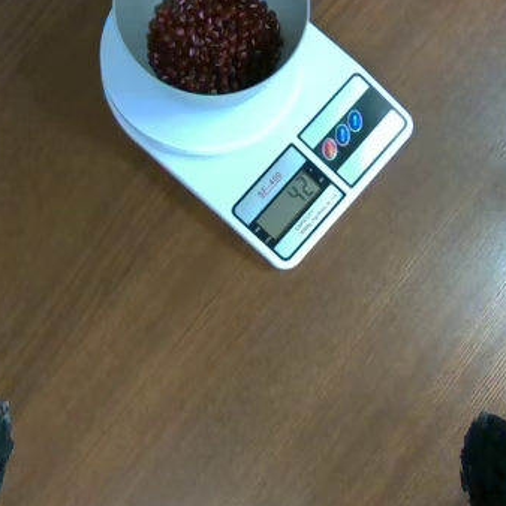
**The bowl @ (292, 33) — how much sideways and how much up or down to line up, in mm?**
Right: 31 mm / up: 68 mm

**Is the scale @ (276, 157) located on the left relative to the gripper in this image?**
No

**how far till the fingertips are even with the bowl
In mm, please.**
Approximately 281 mm

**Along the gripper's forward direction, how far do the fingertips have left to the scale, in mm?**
Approximately 280 mm

